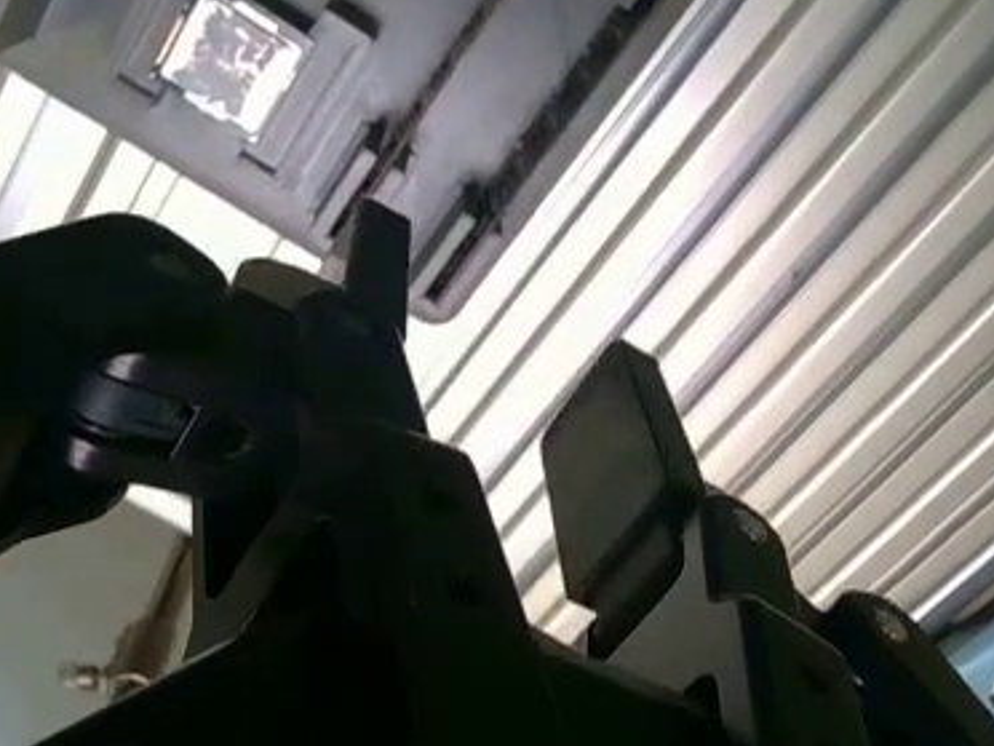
**Does the square silver processor at (231, 57) measure less than 90 millimetres from side to side? (Y/N)**
Y

**Give me the depth of the square silver processor at (231, 57).**
310 millimetres

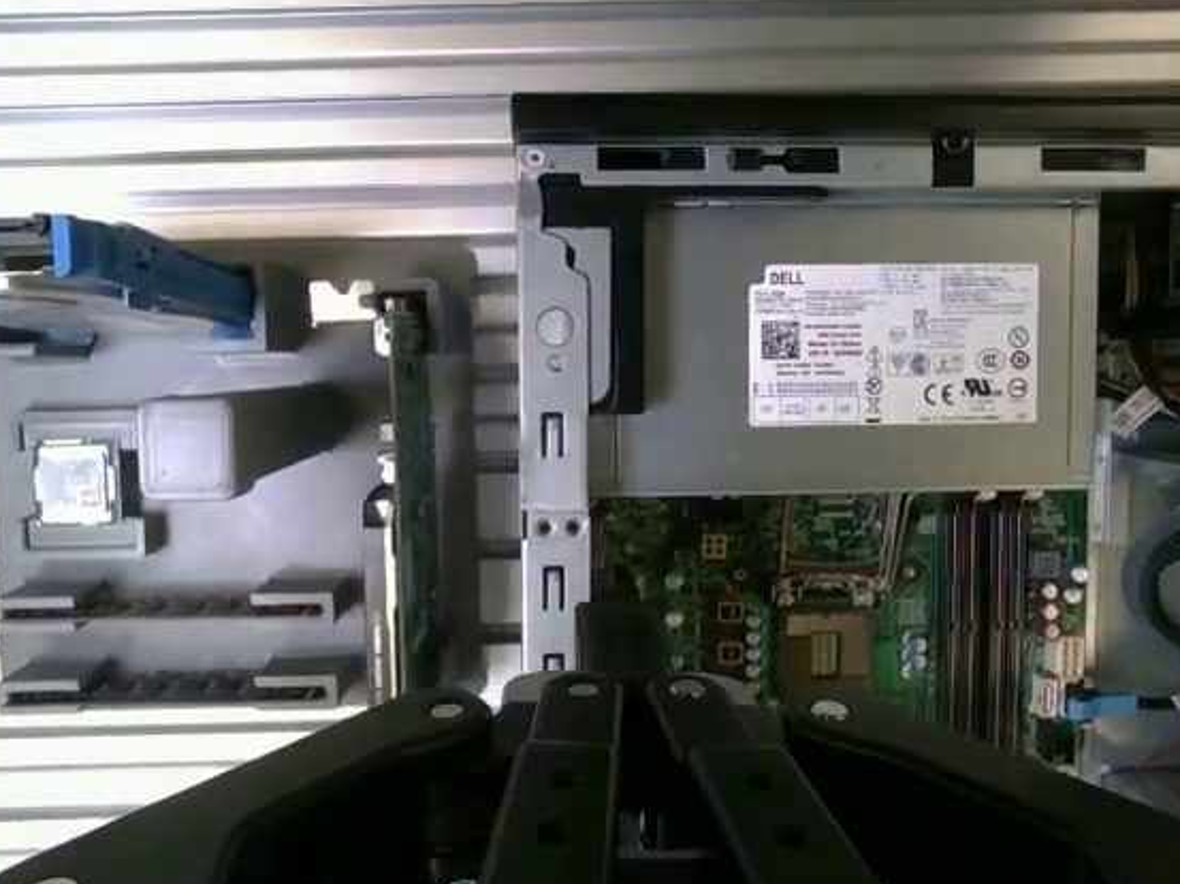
**Give me the depth of the square silver processor at (73, 472).**
358 millimetres

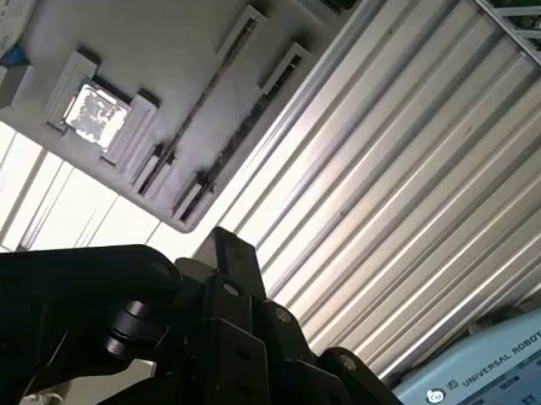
**Give me the depth of the square silver processor.**
325 millimetres

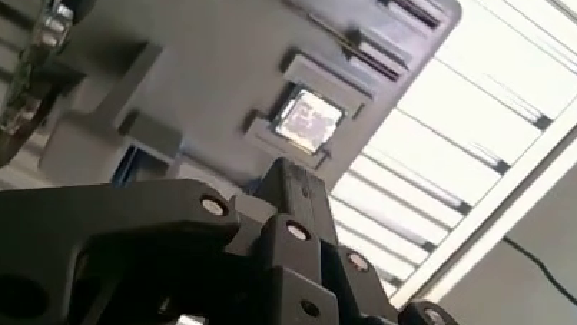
**Give me the depth of the square silver processor at (308, 120).**
352 millimetres

